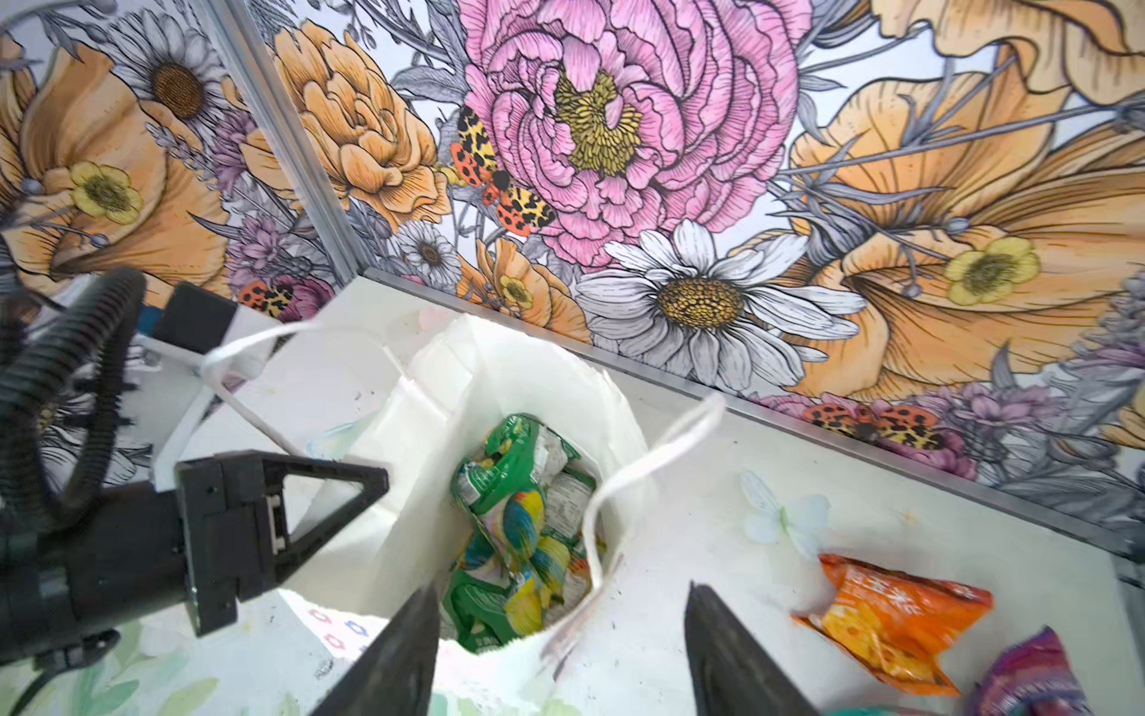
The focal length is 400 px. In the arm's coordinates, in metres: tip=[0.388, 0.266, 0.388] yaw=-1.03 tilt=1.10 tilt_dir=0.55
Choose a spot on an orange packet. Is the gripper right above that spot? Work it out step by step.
Orange packet: at (892, 619)
Going straight down, the gripper lands at: (568, 676)
Offset right in the image: about 0.293 m
Offset up in the image: about 0.033 m
Image right, in the arm's axes = (cos(yaw), sin(yaw)) = (cos(-1.03), sin(-1.03)) = (0.515, -0.857)
Image up, in the arm's axes = (-sin(yaw), cos(yaw)) = (0.857, 0.515)
Move = offset right * image right + offset up * image up = 0.293 * (0.515, -0.857) + 0.033 * (0.857, 0.515) = (0.179, -0.234) m
New position = tip + move = (0.388, 0.266) + (0.179, -0.234) = (0.567, 0.032) m
Distance to move = sqrt(0.179^2 + (-0.234)^2) = 0.295 m
Lined up (within 0.02 m)? 0.295 >= 0.02, so no
